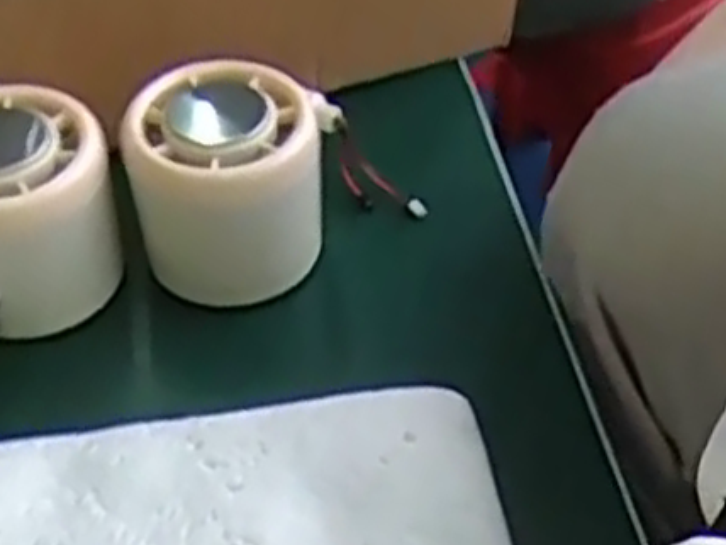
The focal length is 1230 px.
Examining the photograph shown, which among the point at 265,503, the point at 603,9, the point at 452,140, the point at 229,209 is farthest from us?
the point at 603,9

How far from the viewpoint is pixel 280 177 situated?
1.171 ft

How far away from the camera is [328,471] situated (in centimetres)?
32.9

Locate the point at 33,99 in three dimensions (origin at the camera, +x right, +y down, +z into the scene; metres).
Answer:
(-0.096, -0.051, 0.366)

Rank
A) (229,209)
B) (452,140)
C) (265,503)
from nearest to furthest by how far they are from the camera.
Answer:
(265,503)
(229,209)
(452,140)

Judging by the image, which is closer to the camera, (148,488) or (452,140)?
(148,488)

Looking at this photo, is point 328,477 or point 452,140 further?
point 452,140

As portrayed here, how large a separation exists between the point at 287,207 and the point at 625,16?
658 mm

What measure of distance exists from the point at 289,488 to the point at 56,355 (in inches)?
3.68

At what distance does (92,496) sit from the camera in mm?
327

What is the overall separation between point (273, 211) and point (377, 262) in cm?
5.4

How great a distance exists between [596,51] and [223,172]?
690 mm

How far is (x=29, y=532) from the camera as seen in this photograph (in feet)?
1.05

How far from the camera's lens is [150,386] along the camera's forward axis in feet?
1.25

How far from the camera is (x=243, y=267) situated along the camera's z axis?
14.75 inches

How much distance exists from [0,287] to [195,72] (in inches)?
3.36

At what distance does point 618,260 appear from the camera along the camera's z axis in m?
0.35

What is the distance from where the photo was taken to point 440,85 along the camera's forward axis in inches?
17.84

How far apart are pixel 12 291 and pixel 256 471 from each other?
0.09m

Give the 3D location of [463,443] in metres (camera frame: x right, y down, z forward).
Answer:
(0.027, 0.047, 0.335)

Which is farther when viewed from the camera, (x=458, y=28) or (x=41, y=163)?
(x=458, y=28)

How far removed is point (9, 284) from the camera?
1.162ft

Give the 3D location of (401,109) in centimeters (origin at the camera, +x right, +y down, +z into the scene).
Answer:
(1.4, -5.9, 44.6)
